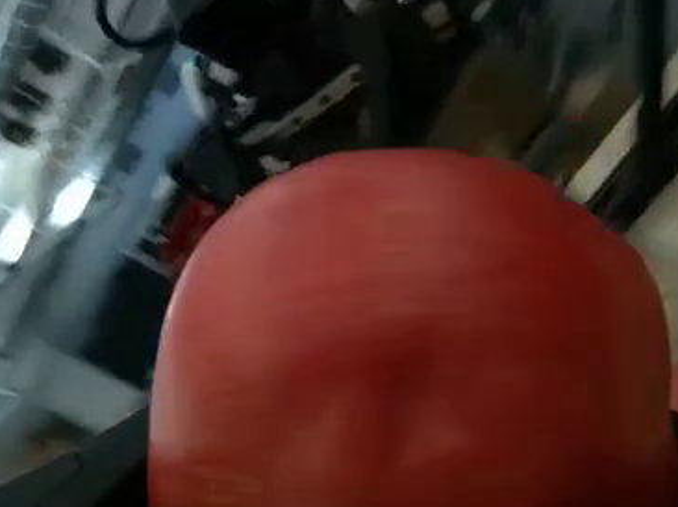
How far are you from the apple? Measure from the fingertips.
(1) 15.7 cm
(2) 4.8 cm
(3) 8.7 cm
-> 2
